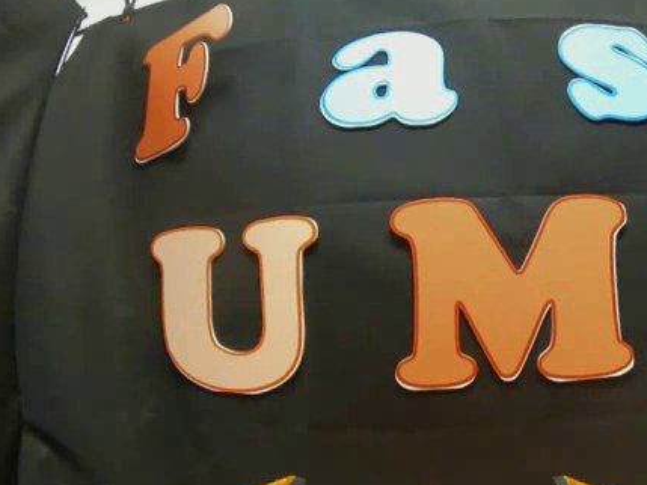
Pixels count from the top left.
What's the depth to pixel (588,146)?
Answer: around 72 centimeters
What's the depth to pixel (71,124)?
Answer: around 96 centimeters
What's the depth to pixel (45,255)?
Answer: around 90 centimeters
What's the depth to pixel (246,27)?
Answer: around 94 centimeters
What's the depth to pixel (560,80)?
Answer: around 75 centimeters
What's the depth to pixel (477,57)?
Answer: around 81 centimeters
